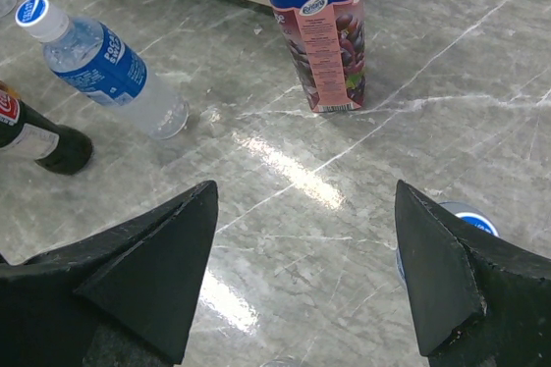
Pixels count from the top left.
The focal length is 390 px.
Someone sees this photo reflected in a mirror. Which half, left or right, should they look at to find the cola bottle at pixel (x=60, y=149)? Right
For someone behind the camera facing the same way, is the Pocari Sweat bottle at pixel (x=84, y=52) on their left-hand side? Yes
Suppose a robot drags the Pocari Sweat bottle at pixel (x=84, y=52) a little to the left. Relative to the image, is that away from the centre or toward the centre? Away from the centre
